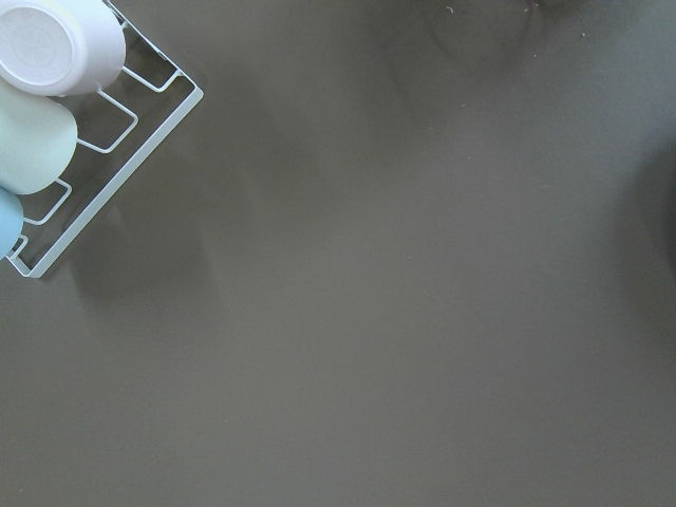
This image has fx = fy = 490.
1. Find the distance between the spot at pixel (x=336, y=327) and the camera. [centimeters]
39.2 centimeters
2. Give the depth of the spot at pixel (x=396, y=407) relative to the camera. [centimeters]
37.6 centimeters
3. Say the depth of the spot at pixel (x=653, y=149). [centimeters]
36.9 centimeters
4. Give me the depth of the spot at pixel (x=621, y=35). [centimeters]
38.5 centimeters
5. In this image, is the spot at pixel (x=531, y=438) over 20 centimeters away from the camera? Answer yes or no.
Yes
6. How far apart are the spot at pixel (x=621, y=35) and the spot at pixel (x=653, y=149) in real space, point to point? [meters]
0.096 meters
